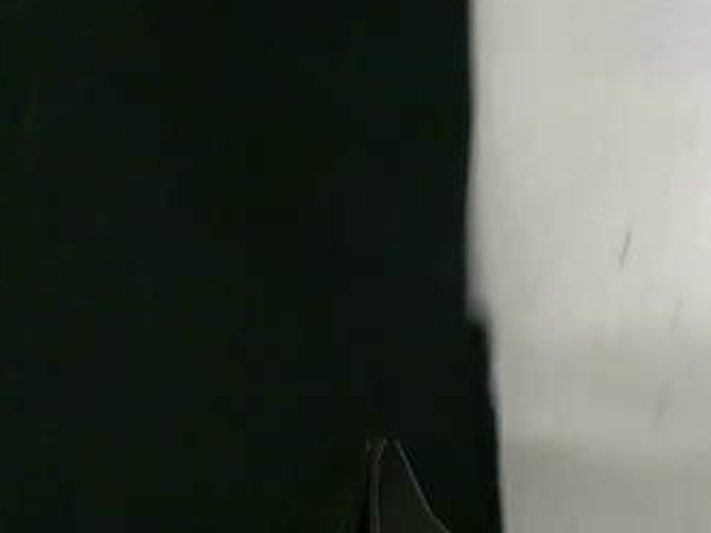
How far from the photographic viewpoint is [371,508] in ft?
0.356

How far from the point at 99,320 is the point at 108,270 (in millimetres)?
18

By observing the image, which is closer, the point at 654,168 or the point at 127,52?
the point at 654,168

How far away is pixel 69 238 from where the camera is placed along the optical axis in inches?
12.26

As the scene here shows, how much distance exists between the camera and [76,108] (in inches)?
12.18

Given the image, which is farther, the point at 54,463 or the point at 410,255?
the point at 54,463

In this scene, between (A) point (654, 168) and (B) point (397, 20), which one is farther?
(B) point (397, 20)

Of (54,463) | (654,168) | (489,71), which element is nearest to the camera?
(654,168)

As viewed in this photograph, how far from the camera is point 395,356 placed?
0.236 m

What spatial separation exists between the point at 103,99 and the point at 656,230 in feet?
0.635

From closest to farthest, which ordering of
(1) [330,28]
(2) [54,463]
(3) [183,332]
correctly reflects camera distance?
(1) [330,28] < (3) [183,332] < (2) [54,463]

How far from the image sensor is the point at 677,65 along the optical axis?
20.0 centimetres

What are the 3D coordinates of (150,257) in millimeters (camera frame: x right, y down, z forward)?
(-68, -2, 289)

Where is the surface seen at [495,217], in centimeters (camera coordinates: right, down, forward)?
(3.7, -1.3, 22.5)

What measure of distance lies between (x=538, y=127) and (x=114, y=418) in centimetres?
17.8

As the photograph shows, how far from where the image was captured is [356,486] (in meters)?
0.119

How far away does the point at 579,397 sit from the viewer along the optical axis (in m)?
0.211

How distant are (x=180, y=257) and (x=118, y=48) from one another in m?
0.076

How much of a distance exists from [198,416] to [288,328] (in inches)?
1.86

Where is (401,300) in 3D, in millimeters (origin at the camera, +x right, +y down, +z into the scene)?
(13, 10, 236)

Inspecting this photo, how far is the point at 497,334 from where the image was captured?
8.78 inches

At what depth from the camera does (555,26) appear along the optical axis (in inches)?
8.54
